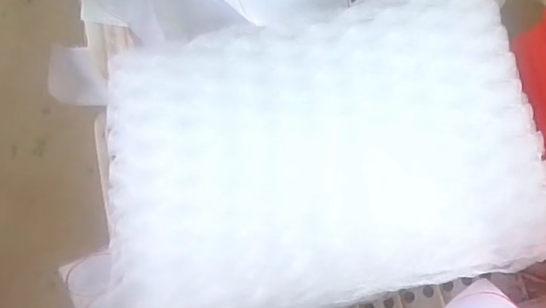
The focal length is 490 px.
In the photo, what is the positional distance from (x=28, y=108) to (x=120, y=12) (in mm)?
435

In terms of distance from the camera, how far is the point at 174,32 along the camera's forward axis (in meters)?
0.588

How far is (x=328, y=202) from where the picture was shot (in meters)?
0.401

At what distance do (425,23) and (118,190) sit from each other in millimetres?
307

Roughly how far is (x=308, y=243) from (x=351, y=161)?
0.256 feet

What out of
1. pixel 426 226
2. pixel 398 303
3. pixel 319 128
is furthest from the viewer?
pixel 398 303

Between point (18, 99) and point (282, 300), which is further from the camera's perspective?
point (18, 99)

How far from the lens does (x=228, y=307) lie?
39.7cm

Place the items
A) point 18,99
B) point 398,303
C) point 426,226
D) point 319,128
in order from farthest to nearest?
point 18,99 > point 398,303 > point 319,128 > point 426,226

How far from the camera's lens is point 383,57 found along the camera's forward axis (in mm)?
437

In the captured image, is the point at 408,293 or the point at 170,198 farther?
the point at 408,293

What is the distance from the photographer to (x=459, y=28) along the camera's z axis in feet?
1.409

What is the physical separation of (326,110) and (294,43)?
0.076 m

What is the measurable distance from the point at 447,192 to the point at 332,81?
14.2 cm

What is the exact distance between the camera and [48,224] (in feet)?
3.063

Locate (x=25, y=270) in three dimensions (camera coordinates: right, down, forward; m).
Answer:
(-0.418, 0.201, 0.923)

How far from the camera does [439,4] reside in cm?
44.3

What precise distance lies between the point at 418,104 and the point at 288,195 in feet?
0.459

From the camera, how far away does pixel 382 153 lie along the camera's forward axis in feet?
1.338

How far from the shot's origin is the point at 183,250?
40.6 centimetres

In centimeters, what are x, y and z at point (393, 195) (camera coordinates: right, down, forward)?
(10.1, 3.4, 39.4)

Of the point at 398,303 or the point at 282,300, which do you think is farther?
the point at 398,303

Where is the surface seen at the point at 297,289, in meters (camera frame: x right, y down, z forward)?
(0.021, 0.110, 0.396)
